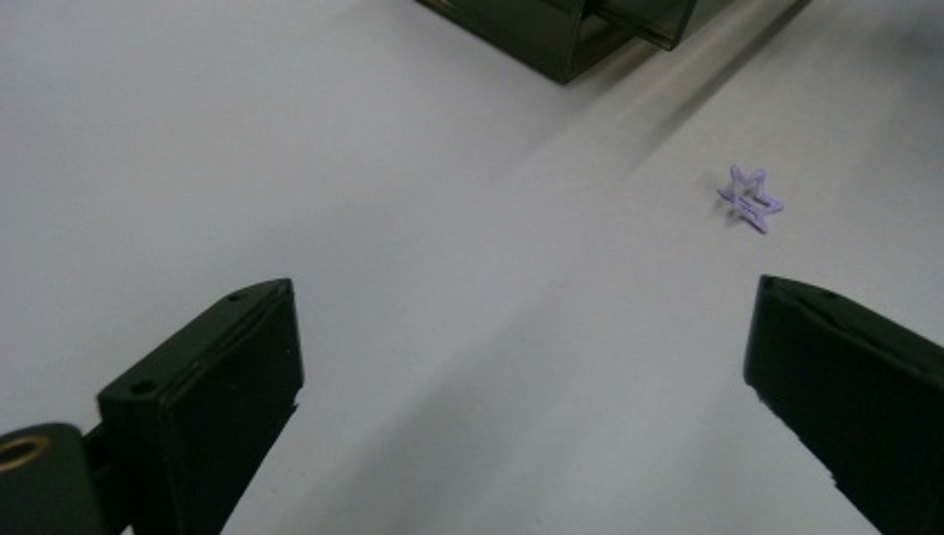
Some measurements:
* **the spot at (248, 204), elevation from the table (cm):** 0.0
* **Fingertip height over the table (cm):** 4.9
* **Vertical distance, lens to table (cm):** 14.7
